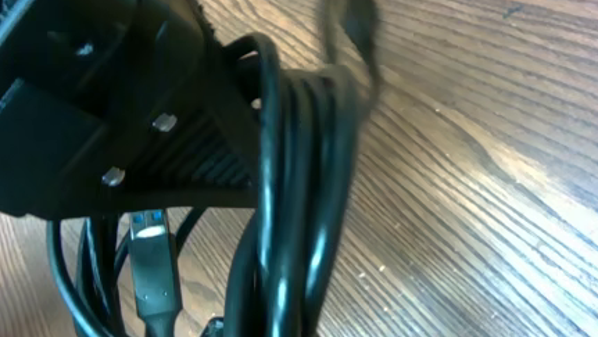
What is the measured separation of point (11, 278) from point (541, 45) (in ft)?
1.350

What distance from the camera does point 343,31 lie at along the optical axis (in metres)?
0.292

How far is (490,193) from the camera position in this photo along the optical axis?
217mm

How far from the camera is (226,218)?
280 mm

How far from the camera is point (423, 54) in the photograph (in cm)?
25.9

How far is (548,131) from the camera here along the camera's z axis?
0.707ft

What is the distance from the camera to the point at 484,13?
252 millimetres

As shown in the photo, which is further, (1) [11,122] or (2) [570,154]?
(2) [570,154]

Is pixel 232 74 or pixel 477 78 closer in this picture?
pixel 232 74

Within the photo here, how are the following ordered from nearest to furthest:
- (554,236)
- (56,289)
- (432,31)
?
(554,236)
(432,31)
(56,289)

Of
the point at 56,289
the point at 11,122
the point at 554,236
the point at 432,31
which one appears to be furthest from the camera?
the point at 56,289

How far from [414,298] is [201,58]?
17.1 cm

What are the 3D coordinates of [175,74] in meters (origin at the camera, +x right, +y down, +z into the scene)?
(-0.023, -0.017, 0.081)

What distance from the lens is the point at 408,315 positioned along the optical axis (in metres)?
0.213

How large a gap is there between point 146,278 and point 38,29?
9.7cm

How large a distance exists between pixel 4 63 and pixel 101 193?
57 millimetres

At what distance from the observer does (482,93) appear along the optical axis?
0.236 m

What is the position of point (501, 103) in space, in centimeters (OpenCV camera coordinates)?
(10.1, -3.2, 23.0)

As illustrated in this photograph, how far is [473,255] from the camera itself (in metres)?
0.210

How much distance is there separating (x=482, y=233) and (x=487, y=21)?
11.7 centimetres

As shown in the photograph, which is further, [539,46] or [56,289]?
[56,289]

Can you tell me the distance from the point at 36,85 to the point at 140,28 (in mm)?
19

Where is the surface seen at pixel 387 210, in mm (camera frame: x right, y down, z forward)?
(46, 22, 236)
